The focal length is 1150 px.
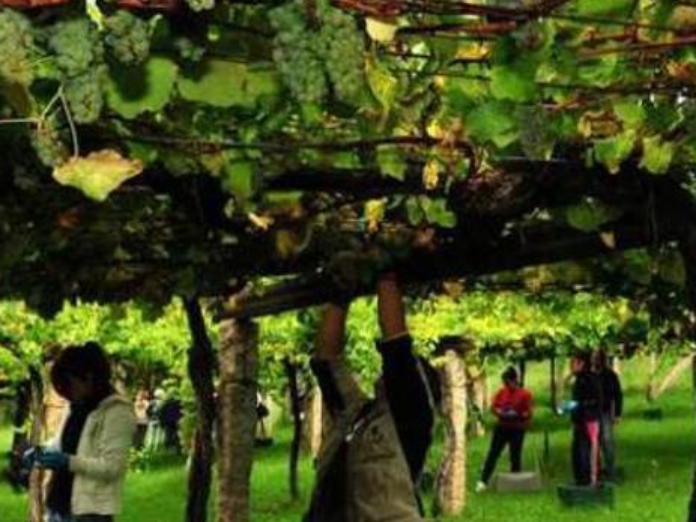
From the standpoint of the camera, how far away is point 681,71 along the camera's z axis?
11.1 feet

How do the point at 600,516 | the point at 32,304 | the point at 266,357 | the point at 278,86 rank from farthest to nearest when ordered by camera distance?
1. the point at 266,357
2. the point at 600,516
3. the point at 32,304
4. the point at 278,86

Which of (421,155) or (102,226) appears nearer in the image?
(421,155)

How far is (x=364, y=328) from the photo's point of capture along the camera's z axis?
1736 centimetres

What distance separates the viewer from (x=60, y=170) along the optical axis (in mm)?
2332

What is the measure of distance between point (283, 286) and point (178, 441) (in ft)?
63.7

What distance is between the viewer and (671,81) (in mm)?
3406

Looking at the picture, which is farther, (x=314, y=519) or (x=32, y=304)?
(x=32, y=304)

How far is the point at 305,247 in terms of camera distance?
17.4ft

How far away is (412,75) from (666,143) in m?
0.89

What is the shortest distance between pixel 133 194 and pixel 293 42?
2.56 m

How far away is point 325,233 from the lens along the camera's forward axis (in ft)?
17.0

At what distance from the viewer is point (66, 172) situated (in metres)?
2.33

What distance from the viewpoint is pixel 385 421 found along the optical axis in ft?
16.0

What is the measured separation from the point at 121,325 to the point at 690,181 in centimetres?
1141

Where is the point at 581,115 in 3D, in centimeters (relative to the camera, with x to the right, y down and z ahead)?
(72, -46, 373)

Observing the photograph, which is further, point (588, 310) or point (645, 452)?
point (645, 452)

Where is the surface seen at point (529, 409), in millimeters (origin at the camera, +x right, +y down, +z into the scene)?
(2549, 2124, 16931)

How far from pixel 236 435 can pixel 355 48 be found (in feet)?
17.8

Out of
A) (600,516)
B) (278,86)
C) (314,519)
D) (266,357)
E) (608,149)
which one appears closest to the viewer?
(278,86)

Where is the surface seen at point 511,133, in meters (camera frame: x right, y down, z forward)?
(0.48, -0.38, 3.55)

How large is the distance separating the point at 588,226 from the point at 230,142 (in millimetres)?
1414

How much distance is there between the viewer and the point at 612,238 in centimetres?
438
